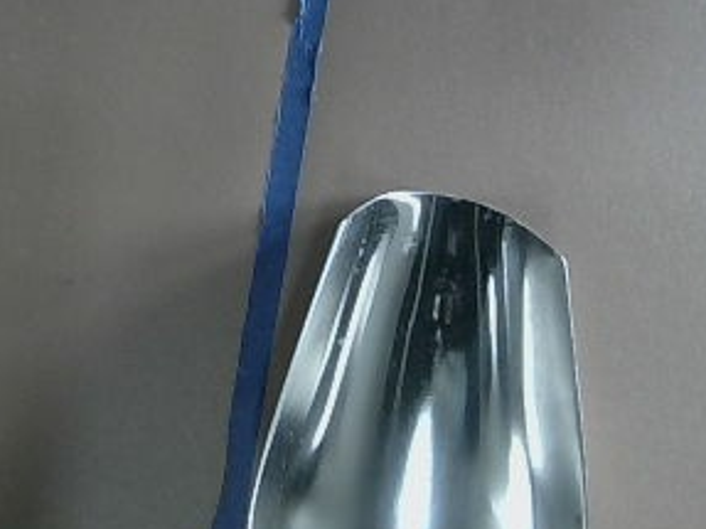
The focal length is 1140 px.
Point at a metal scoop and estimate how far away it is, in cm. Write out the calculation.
Pixel: (424, 456)
Edges: (257, 476), (584, 476)
Apparent span = 584 - 257 = 327 px
Real span ≈ 10.1 cm
Depth = focal length · real span / apparent span = 1140 · 10.1 / 327 = 35.2 cm
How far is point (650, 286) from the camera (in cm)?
36.4
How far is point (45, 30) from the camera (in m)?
0.355
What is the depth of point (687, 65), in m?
0.362
